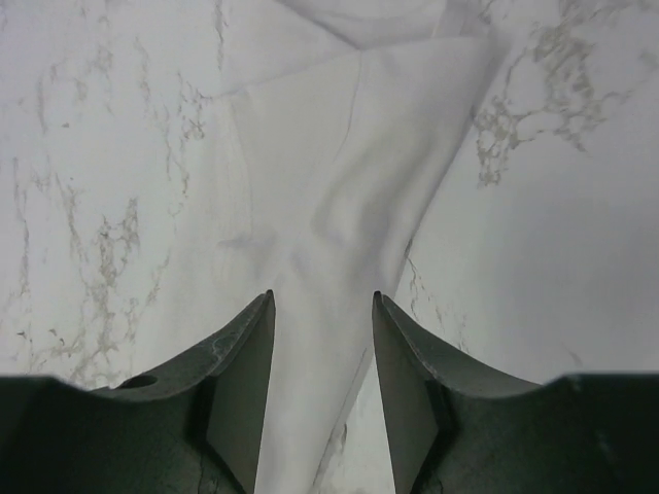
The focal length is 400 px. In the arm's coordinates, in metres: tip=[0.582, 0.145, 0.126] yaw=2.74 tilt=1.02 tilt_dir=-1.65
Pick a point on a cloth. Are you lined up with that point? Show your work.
Cloth: pixel (342, 115)
Going straight down, the gripper lands at: (410, 292)
Gap right in the picture ≈ -0.044 m
Gap up in the picture ≈ 0.121 m
Picture right, in the arm's axes = (cos(yaw), sin(yaw)) = (cos(2.74), sin(2.74)) = (-0.920, 0.391)
Picture up, in the arm's axes = (-sin(yaw), cos(yaw)) = (-0.391, -0.920)
Move = gap right × picture right + gap up × picture up = -0.044 × (-0.920, 0.391) + 0.121 × (-0.391, -0.920) = (-0.007, -0.129) m
New position = tip + move = (0.582, 0.145) + (-0.007, -0.129) = (0.575, 0.016) m
Length of the move = √((-0.007)² + (-0.129)²) = 0.129 m
Lined up (within 0.02 m)? 0.129 ≥ 0.02, so no
